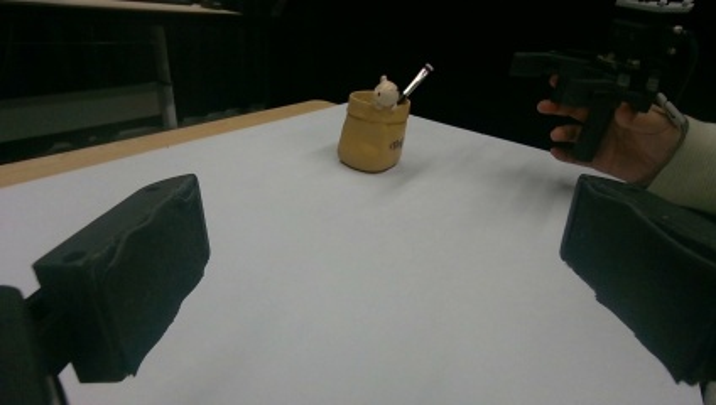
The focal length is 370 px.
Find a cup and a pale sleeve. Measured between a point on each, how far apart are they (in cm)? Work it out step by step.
Cup: at (374, 124), depth ≈ 40.2 cm
Pale sleeve: at (684, 181), depth ≈ 38.0 cm
Gap in the image plane ≈ 33.0 cm
Depth gap = 40.2 − 38.0 = 2.2 cm
Total distance = √(gap in the image plane² + depth gap²) = √(33.0² + 2.2²) = 33.1 cm
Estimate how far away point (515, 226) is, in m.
0.359
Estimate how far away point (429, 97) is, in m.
0.909
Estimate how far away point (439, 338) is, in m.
0.226
